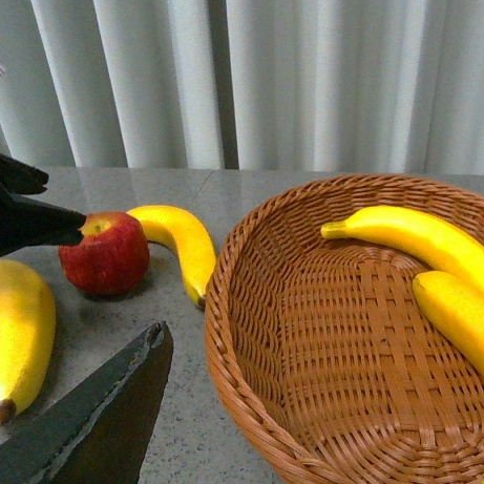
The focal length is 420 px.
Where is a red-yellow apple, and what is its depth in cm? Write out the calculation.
Location: (108, 262)
Edges: (79, 286), (138, 221)
Size in the image = sqrt((138 - 79)**2 + (286 - 221)**2) = 88 px
Actual size ~ 7.3 cm
Distance from the camera = focal length * actual size / size in the image = 420 * 7.3 / 88 = 34.8 cm
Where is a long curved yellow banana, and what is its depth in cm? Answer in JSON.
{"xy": [412, 231], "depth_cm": 37.9}
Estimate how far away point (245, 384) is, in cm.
19.8
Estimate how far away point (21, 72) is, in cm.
59.9
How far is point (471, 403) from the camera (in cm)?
25.8
